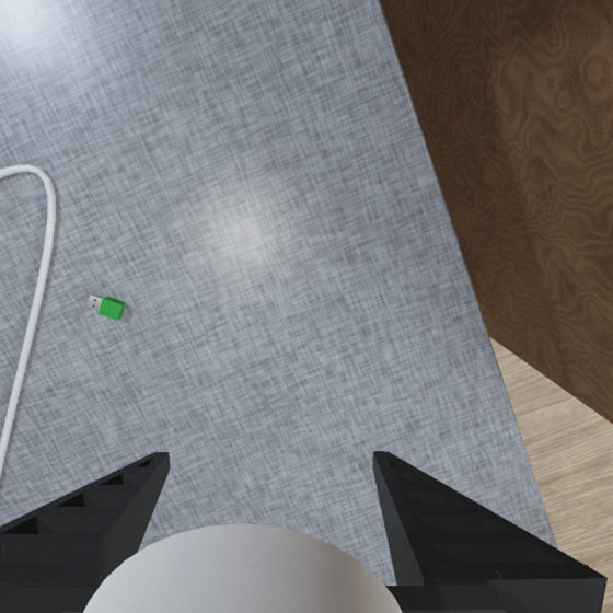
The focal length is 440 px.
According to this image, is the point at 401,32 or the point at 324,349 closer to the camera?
the point at 324,349

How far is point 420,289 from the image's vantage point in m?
0.387

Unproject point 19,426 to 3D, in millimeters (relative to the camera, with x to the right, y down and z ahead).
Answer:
(-271, 113, 412)

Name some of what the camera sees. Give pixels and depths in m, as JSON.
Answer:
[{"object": "USB stick", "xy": [106, 307], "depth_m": 0.376}]

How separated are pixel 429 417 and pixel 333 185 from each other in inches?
9.15

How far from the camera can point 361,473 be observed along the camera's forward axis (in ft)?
1.405

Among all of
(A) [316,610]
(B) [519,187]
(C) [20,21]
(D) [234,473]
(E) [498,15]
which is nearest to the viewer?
(A) [316,610]

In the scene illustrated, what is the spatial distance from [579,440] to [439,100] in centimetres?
107.1

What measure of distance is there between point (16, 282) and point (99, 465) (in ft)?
0.612

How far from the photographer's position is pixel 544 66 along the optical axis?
1.659 ft

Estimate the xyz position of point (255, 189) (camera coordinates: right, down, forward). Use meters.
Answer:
(-0.042, -0.097, 0.365)

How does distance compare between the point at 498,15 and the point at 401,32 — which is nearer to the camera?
the point at 498,15

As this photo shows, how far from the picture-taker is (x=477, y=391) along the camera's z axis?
410mm

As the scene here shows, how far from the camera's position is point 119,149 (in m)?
0.357

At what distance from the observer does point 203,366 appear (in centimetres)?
40.1

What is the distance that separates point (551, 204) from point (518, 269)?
0.207 meters

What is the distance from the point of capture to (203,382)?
1.326ft

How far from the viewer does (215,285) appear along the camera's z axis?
383 mm
